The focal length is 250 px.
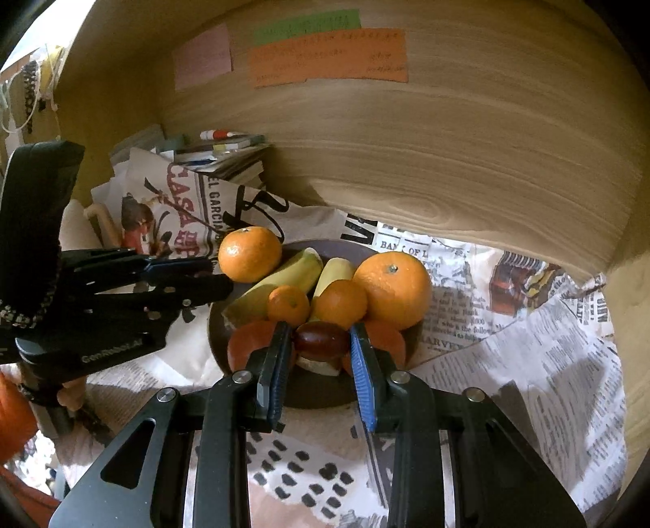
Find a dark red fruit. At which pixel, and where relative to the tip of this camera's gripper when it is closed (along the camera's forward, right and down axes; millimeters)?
(321, 341), offset (-18, 0, -3)

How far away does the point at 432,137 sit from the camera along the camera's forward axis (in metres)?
0.215

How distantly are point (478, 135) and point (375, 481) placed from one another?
1.011 ft

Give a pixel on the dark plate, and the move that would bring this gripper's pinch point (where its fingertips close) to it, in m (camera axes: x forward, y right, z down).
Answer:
(412, 339), offset (0.053, 0.073, 0.019)

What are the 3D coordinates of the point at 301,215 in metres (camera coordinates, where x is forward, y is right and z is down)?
(0.308, -0.022, -0.067)

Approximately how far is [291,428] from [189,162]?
300mm

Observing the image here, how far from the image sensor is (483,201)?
0.226 metres

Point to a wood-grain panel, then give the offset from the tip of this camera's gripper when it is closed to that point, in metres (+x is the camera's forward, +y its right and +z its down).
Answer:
(447, 163), offset (0.095, 0.136, -0.149)

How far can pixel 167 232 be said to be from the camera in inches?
12.24

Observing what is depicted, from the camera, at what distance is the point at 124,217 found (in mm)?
300

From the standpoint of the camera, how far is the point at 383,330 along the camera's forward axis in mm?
156

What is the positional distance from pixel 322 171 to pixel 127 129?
1.256 ft

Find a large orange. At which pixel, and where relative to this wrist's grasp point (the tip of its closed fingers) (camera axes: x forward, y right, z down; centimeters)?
(392, 291), offset (4.3, 5.1, -2.1)

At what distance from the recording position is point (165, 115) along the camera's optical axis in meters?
0.351

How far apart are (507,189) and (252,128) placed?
13.10 inches

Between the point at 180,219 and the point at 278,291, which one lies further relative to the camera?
the point at 180,219

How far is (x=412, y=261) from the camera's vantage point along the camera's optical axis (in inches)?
7.21

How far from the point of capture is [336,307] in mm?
159

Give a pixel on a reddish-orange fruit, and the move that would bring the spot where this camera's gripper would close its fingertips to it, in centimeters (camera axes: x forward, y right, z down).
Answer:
(250, 341), offset (2.4, -4.5, 1.0)

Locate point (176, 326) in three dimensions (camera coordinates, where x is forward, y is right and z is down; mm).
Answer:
(228, -148, 60)

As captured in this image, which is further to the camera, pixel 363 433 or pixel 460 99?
pixel 460 99

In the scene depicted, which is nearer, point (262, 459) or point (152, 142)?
point (262, 459)
